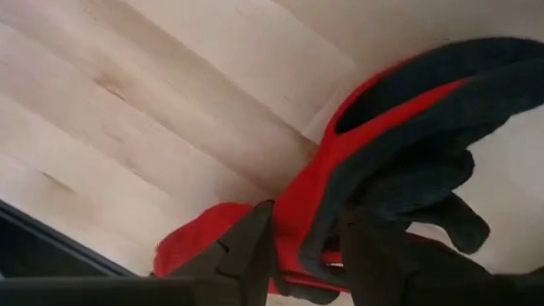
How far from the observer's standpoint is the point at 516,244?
0.170 metres

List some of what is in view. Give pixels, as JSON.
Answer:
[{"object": "red-black gloves", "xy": [395, 168]}]

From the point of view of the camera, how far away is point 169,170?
20.1 centimetres

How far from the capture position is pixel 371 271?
0.252 ft

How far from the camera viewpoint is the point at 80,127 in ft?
0.658

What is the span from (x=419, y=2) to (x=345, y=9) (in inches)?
1.17

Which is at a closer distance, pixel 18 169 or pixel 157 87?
pixel 157 87

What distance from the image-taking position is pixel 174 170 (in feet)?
0.657

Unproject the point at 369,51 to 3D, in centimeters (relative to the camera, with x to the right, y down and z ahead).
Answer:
(4.4, -4.6, 14.0)

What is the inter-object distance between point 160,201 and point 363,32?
16.6cm

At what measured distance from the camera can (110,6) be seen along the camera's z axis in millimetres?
158

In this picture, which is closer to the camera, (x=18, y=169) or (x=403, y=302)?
(x=403, y=302)

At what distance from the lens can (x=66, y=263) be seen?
26.7 cm

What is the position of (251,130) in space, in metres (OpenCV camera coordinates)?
(-0.011, -0.012, 0.173)

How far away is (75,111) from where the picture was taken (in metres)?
0.195

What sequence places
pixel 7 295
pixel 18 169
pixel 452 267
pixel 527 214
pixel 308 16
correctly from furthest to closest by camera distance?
pixel 18 169
pixel 527 214
pixel 308 16
pixel 452 267
pixel 7 295

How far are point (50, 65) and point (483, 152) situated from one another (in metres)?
0.240

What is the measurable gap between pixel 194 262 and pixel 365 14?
121mm
